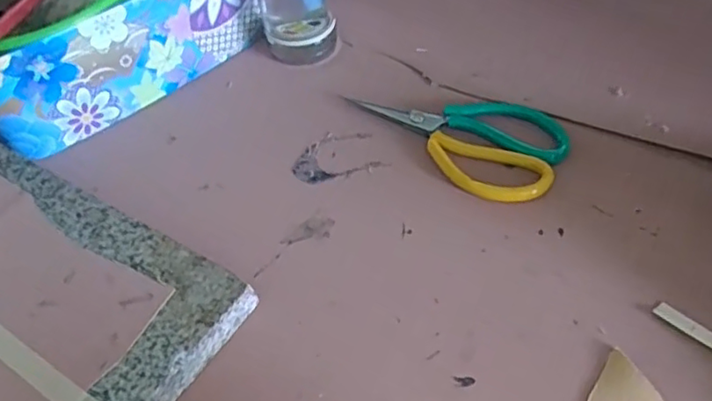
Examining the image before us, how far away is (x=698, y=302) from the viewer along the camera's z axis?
39.3 cm

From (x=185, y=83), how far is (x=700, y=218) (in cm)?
45.2

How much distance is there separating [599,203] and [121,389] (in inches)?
13.65

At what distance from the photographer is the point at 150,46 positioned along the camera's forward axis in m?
0.546

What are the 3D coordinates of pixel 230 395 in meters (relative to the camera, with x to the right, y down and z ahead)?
(-0.076, 0.119, 0.376)

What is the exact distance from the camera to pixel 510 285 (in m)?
0.417

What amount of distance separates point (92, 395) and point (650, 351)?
0.332m

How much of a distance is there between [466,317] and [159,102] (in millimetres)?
352

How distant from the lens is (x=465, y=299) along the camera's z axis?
41.2 cm

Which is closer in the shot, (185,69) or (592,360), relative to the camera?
(592,360)

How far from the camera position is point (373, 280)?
0.427 m

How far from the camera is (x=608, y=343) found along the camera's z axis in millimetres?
380

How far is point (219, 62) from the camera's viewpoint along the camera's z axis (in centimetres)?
60.8

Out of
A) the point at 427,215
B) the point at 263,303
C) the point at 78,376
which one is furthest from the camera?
the point at 427,215

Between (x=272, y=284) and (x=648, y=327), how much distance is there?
246 mm

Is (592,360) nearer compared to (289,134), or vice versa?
(592,360)

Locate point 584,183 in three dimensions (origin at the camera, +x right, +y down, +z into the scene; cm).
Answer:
(17.3, -1.3, 46.7)

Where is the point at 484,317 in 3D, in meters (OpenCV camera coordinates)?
(0.084, 0.076, 0.402)

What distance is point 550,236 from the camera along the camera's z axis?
44.0cm

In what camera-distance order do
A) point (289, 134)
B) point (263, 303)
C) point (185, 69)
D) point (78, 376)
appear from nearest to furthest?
point (78, 376) < point (263, 303) < point (289, 134) < point (185, 69)

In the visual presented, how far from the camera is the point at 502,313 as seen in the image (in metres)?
0.402

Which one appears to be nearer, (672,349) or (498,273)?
(672,349)

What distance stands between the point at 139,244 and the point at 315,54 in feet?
0.867
